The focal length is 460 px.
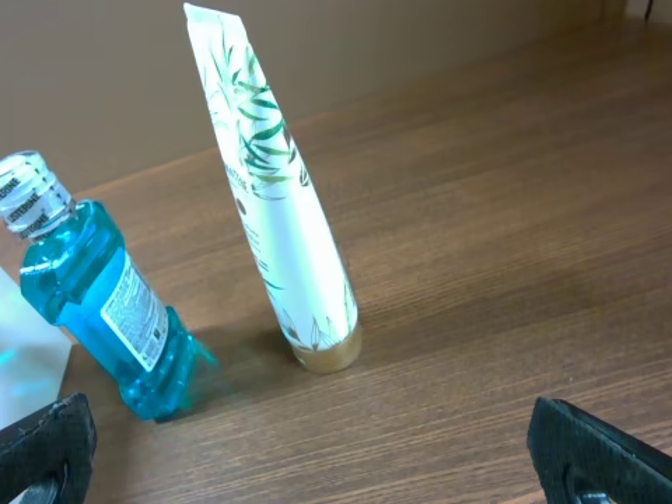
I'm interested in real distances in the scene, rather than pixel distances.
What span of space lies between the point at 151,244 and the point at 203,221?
56mm

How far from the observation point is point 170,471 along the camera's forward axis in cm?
26.5

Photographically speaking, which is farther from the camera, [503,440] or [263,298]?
[263,298]

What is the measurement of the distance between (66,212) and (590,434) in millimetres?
238

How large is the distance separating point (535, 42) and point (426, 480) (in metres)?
0.603

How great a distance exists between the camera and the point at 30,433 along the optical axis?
0.232 feet

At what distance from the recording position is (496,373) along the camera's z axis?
26.8 centimetres

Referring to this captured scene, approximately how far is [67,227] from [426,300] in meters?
0.226

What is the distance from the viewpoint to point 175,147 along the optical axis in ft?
1.931

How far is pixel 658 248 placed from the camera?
0.311 meters

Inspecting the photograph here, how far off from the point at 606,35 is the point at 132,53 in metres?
0.591

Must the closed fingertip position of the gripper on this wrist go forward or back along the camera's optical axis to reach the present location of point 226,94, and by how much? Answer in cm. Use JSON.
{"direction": "forward", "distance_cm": 9.7}

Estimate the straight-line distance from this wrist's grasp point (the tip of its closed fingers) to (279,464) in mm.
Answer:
182

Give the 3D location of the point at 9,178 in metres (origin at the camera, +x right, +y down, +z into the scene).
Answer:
(-0.151, -0.034, 0.203)

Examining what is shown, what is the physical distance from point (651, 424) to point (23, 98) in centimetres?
64.9

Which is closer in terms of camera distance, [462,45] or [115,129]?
[115,129]

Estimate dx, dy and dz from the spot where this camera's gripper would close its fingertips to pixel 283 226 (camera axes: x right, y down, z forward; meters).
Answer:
(-0.022, -0.047, 0.117)

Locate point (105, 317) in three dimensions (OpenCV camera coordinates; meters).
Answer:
(-0.124, 0.035, 0.241)

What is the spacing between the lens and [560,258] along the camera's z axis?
12.74 inches

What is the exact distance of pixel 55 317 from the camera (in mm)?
231

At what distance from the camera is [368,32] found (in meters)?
0.562

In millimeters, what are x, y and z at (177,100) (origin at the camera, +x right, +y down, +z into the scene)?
(-197, -188, 555)

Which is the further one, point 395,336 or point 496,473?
point 395,336

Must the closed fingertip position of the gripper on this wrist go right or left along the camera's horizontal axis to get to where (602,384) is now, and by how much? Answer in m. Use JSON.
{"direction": "right", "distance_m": 0.147}

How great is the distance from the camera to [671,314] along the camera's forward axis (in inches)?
10.69

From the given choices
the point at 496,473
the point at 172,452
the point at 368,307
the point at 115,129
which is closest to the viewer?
the point at 496,473

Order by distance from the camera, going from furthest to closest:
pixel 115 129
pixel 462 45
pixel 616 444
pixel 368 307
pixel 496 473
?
pixel 462 45 > pixel 115 129 > pixel 368 307 > pixel 496 473 > pixel 616 444
